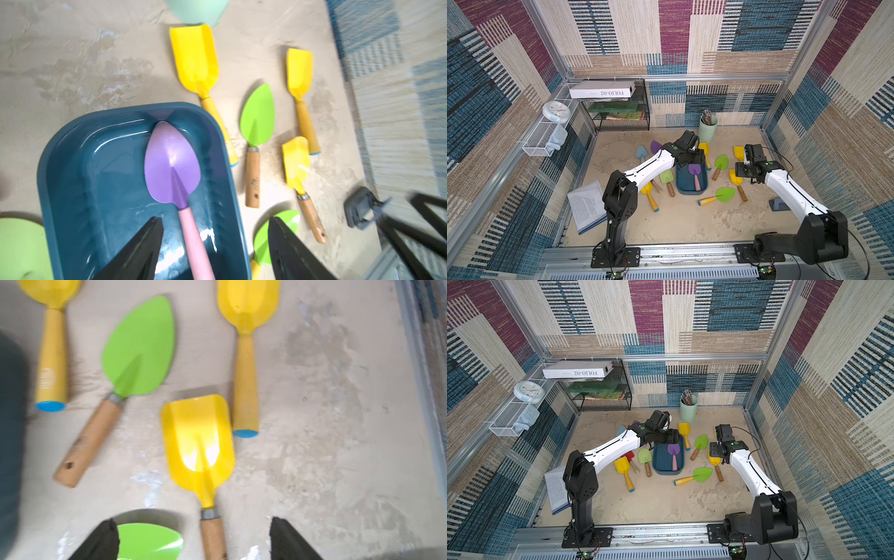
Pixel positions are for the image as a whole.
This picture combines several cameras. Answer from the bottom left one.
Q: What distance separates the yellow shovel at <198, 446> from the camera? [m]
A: 0.236 meters
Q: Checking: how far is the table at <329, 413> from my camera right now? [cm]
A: 28.4 centimeters
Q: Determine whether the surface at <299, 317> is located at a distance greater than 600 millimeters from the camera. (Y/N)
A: N
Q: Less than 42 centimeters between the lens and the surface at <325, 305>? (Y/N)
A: Y
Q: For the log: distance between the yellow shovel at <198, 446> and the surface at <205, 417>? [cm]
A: 2.8 centimeters
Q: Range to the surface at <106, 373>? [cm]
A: 23.6 centimeters
